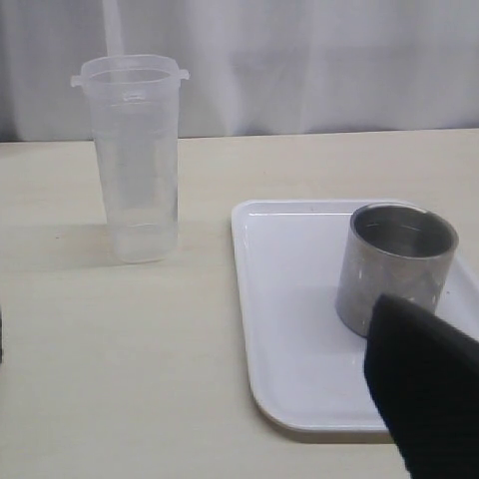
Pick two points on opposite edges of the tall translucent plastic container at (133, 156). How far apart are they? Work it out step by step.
True size ≈ 17.5 cm
Edges: (116, 255), (132, 55)
Apparent size = √((132 - 116)² + (255 - 55)²) = 201 px
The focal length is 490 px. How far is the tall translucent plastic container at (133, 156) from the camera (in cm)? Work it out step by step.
Depth = focal length × true size / apparent size = 490 × 17.5 / 201 = 42.7 cm
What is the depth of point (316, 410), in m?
0.311
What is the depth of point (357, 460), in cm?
28.4
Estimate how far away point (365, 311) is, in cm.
35.3
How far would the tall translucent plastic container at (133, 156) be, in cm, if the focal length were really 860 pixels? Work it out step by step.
Depth = focal length × true size / apparent size = 860 × 17.5 / 201 = 74.9 cm
